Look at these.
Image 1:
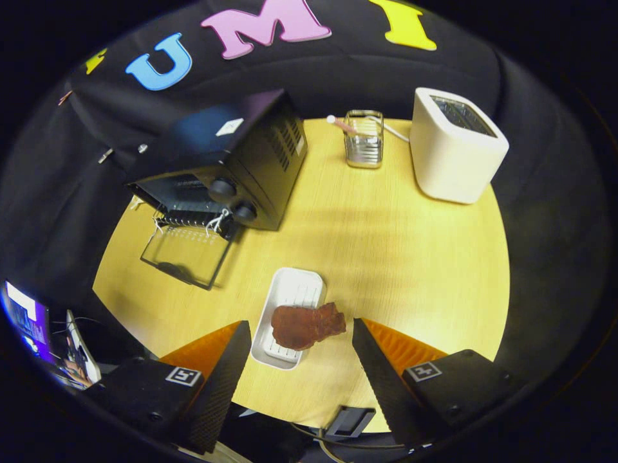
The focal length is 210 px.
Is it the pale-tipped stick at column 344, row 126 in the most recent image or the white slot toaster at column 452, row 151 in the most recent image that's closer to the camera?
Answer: The white slot toaster
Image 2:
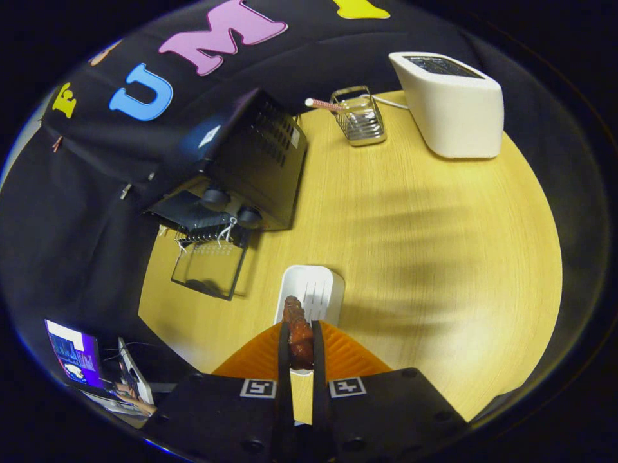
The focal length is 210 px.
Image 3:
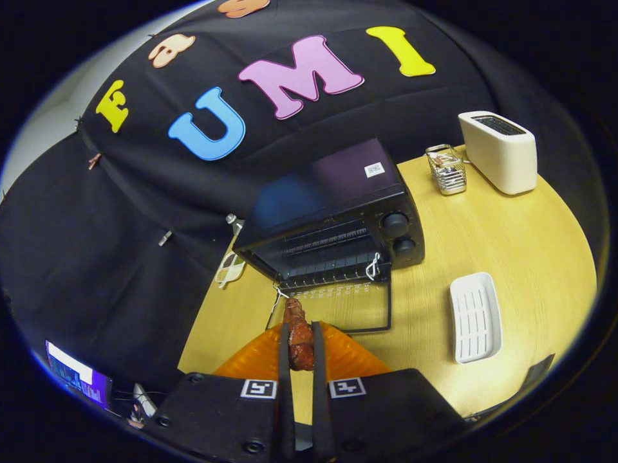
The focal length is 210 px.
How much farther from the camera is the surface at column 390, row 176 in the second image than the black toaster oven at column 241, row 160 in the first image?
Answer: 6.8 cm
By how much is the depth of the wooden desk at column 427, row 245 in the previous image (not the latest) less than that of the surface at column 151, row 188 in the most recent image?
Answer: 65.1 cm
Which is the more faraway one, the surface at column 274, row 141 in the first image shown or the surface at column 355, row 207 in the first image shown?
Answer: The surface at column 355, row 207 in the first image shown
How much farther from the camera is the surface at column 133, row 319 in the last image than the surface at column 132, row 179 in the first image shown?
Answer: 41.0 cm
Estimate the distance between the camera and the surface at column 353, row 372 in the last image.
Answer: ~7.0 cm
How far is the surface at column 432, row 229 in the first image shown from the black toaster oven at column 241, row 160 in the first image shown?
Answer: ~30.4 cm
